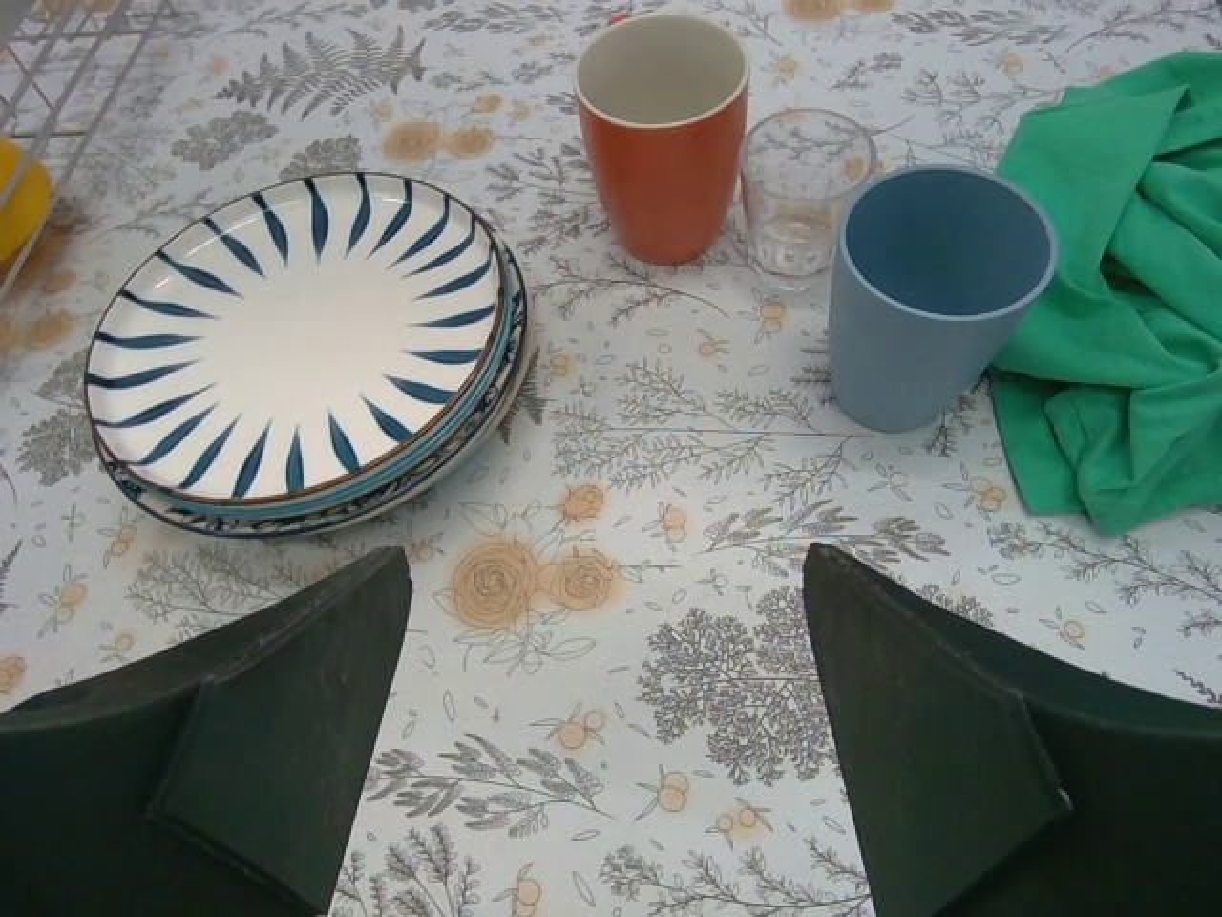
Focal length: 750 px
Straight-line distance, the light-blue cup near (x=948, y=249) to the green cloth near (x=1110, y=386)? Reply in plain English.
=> The estimated distance from the green cloth near (x=1110, y=386) to the light-blue cup near (x=948, y=249) is 8.7 centimetres.
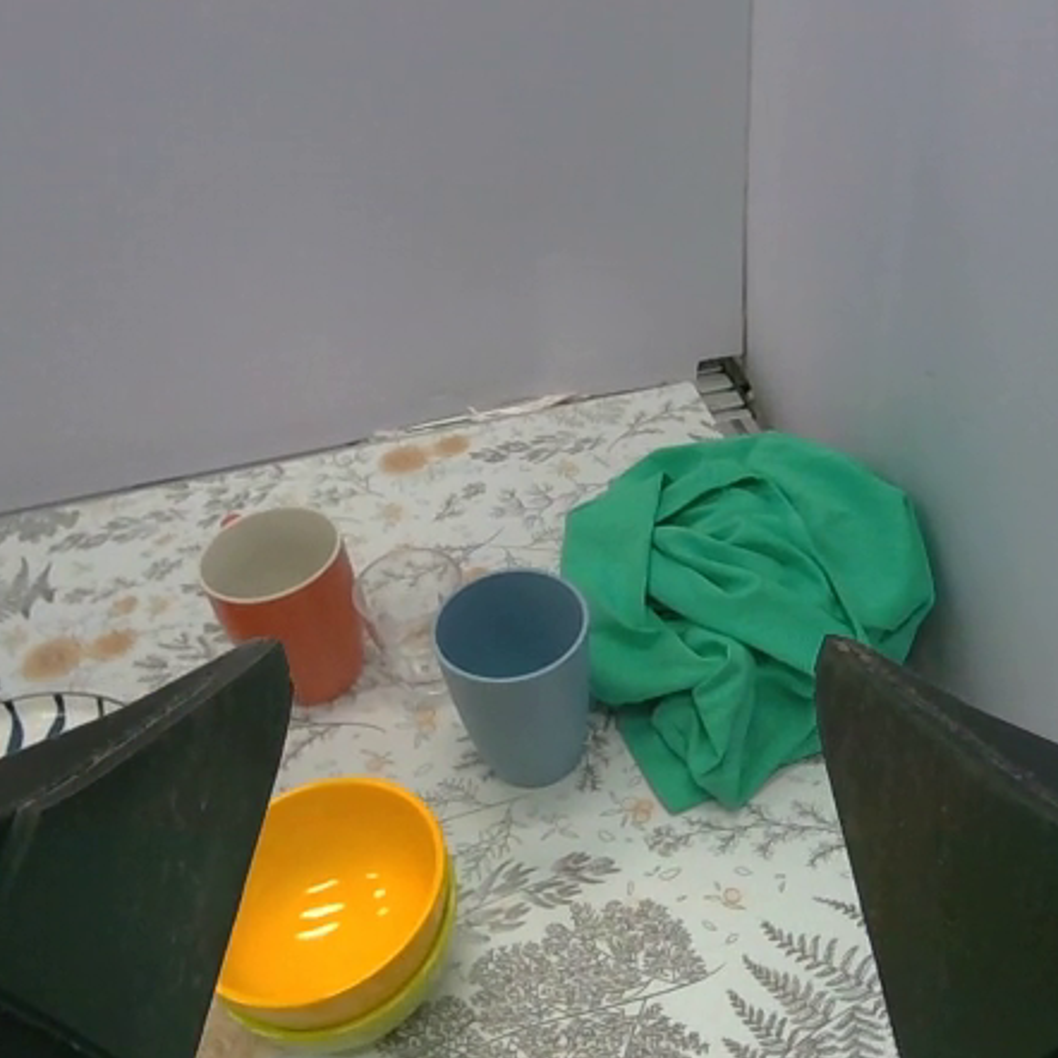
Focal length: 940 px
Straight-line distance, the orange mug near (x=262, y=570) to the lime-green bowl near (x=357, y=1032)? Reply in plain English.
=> The estimated distance from the lime-green bowl near (x=357, y=1032) to the orange mug near (x=262, y=570) is 27.7 centimetres.
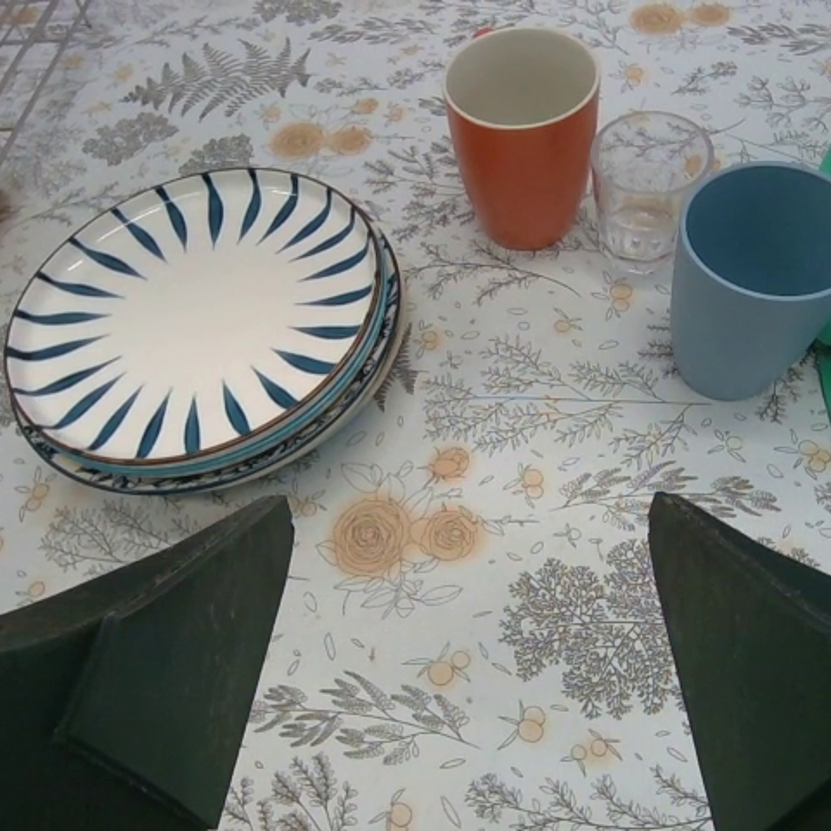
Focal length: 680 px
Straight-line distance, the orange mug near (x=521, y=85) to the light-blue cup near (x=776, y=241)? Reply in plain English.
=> The estimated distance from the light-blue cup near (x=776, y=241) to the orange mug near (x=521, y=85) is 16.8 centimetres.
